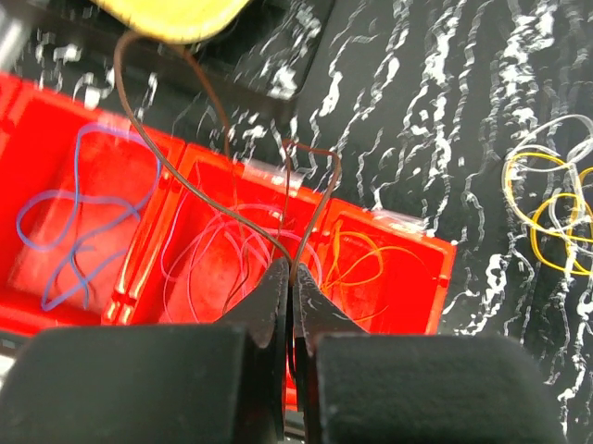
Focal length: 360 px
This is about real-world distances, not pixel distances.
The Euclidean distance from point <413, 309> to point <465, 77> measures 0.292 m.
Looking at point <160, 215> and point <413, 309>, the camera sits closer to point <160, 215>.
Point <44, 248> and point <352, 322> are 0.325 m apart.
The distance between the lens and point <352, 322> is 0.086 m.
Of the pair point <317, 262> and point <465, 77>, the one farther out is point <465, 77>.
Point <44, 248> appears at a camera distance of 0.311 m.
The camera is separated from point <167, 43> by 0.319 m.
